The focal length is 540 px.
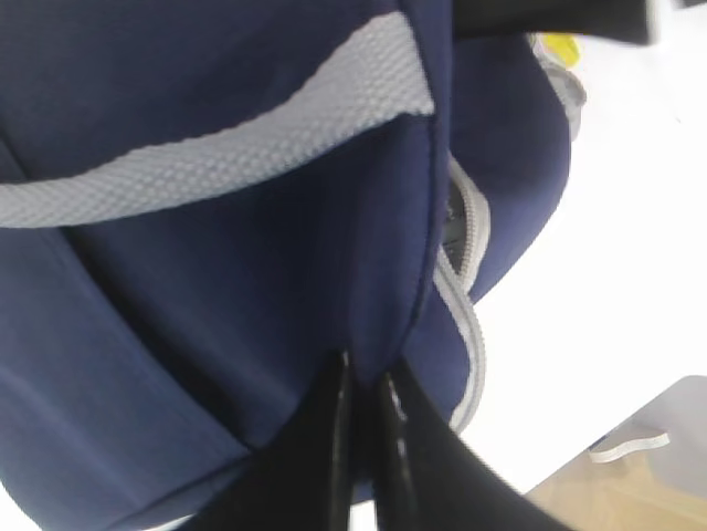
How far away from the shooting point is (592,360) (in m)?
0.379

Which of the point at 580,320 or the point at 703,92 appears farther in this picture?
the point at 703,92

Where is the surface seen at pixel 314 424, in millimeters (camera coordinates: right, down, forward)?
(-6, 28, 86)

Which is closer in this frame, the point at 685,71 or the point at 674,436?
the point at 685,71

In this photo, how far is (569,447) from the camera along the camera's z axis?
1.194 feet

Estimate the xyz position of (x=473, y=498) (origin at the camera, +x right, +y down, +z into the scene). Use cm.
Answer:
(1.5, 3.1, 6.7)

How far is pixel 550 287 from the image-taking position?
0.373m

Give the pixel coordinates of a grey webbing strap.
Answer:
[222, 155]

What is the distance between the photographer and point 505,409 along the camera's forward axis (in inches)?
13.71

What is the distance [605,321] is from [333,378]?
34.1 centimetres

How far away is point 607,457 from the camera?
1.518 metres

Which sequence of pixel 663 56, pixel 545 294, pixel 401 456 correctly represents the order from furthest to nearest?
pixel 663 56 > pixel 545 294 > pixel 401 456

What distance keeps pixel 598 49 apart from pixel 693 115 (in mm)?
105

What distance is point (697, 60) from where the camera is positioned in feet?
1.499

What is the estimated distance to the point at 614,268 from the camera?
396 millimetres

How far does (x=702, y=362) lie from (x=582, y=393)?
0.120 metres

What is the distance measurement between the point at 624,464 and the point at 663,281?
1447 mm

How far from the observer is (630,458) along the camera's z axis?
1611 mm
